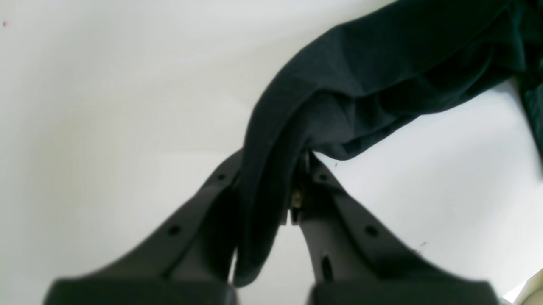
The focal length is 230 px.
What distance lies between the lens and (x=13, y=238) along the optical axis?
0.16m

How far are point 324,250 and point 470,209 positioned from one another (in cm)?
22.8

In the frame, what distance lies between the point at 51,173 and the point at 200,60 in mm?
136

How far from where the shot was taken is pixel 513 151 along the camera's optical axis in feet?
0.73

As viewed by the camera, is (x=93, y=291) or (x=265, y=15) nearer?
(x=93, y=291)

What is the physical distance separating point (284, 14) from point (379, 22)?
7.6cm

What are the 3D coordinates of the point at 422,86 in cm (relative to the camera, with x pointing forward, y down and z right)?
(18.5, -5.6, 11.8)

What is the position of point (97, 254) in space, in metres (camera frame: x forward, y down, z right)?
(0.173, 0.076, -0.136)

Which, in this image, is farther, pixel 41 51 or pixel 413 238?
pixel 413 238

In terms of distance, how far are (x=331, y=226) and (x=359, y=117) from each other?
122 mm

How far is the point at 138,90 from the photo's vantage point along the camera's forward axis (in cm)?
16.9

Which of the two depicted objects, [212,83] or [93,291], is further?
[212,83]

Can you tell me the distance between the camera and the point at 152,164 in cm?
17.4

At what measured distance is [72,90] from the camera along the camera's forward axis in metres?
0.16

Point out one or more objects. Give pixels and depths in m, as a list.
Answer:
- t-shirt (382, 72): 0.176 m
- glossy white table (105, 126): 0.167 m

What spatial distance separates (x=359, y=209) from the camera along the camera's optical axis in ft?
0.24

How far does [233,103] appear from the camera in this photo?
180mm

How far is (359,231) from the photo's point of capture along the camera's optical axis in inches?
2.50
